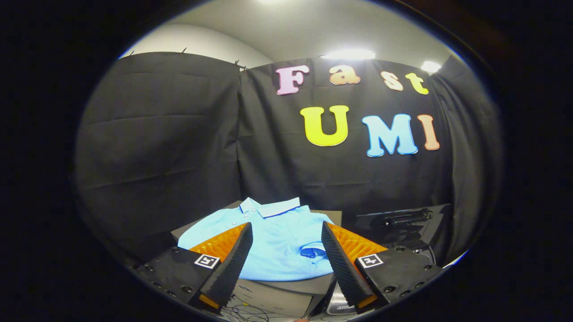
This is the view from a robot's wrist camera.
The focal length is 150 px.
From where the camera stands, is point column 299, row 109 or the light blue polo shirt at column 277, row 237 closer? The light blue polo shirt at column 277, row 237
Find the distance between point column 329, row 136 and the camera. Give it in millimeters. About 894 mm
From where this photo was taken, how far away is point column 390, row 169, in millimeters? About 763 mm
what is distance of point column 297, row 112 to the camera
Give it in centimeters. About 93.9 cm
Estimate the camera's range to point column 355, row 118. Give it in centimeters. About 83.4 cm
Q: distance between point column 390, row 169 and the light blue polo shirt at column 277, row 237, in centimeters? About 83.5 cm
